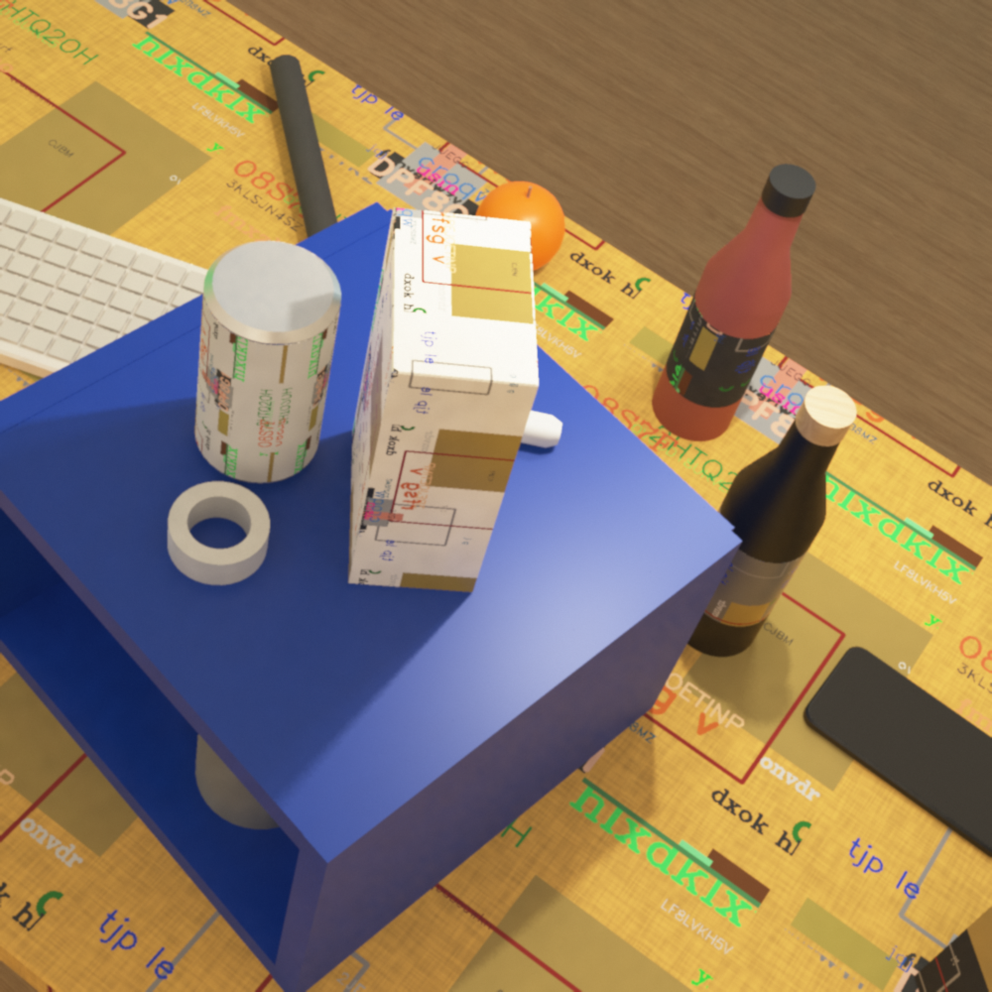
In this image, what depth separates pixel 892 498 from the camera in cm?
121.9

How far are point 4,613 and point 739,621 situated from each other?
1.493ft

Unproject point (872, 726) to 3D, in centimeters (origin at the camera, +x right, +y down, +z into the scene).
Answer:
(24.4, 14.9, 109.4)

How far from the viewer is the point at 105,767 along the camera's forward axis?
97.6cm

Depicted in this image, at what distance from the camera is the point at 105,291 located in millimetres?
1176

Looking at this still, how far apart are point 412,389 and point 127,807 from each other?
0.38m

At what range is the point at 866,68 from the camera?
282.2cm

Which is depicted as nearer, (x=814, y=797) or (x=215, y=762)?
(x=215, y=762)

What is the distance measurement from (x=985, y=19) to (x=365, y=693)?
250.4 cm

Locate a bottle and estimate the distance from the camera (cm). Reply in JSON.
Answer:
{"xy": [733, 313], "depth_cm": 110.7}

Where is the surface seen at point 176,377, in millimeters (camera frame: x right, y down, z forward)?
(-175, -65, 922)

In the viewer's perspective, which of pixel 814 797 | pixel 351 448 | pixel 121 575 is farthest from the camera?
pixel 814 797

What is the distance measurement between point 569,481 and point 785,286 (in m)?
0.26

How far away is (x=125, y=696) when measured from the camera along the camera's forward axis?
1000 millimetres

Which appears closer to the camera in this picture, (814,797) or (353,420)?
(353,420)

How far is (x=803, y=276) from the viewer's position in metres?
2.51

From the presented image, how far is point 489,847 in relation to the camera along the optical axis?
100.6cm

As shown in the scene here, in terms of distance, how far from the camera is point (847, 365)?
2.42m
